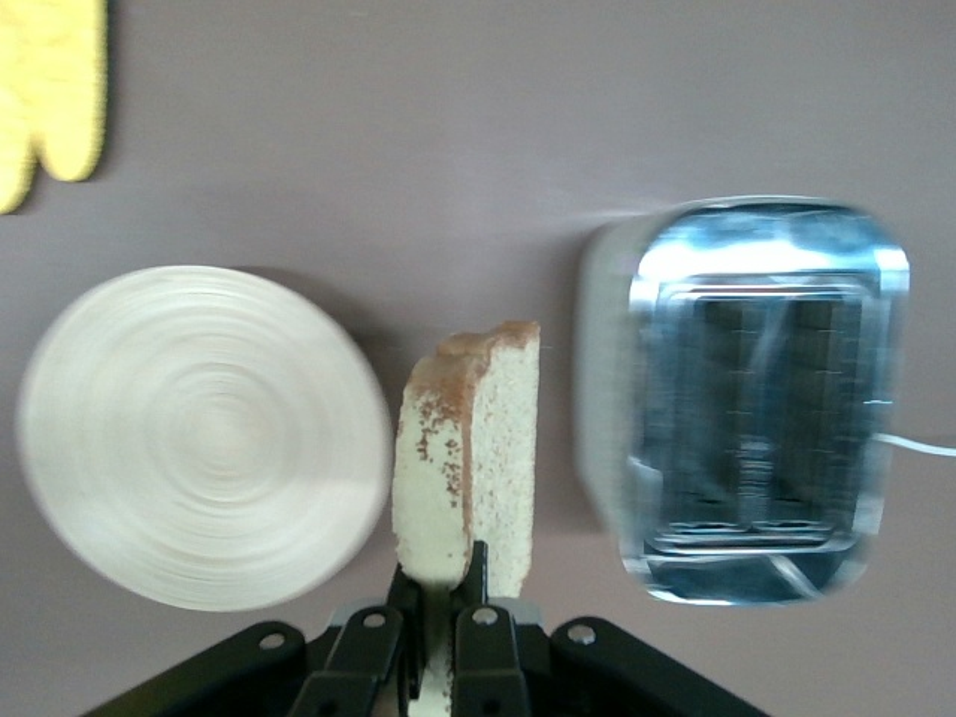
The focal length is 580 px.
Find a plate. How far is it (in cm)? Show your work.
Location: (196, 433)
Opposite edges: (203, 266), (203, 610)
Apparent span = 610 − 266 = 344 px
Physical span ≈ 30.6 cm
Depth = focal length × physical span / apparent span = 580 × 30.6 / 344 = 51.6 cm
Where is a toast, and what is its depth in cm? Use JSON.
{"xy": [474, 448], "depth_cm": 13.6}
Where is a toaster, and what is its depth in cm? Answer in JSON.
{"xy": [762, 405], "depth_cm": 33.5}
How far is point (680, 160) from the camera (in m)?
0.484
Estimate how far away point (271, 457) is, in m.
0.509
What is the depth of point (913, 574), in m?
0.544
